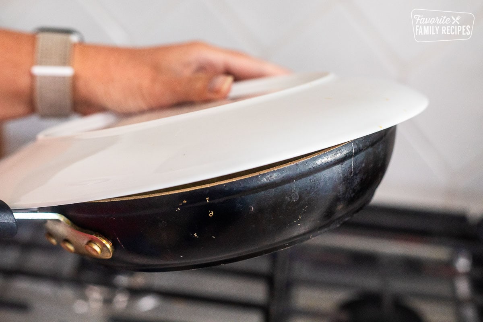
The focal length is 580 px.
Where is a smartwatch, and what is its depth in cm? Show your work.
Pixel: (53, 71)
Endpoints: (51, 116), (55, 28)
Size in pixels = sqrt((55 - 51)^2 + (116 - 28)^2) = 88 px
Physical size ≈ 6.3 cm
Distance = focal length * physical size / size in pixels = 580 * 6.3 / 88 = 41.5 cm
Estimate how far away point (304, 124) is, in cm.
25.7
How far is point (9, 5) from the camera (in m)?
0.48
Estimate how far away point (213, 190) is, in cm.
26.0
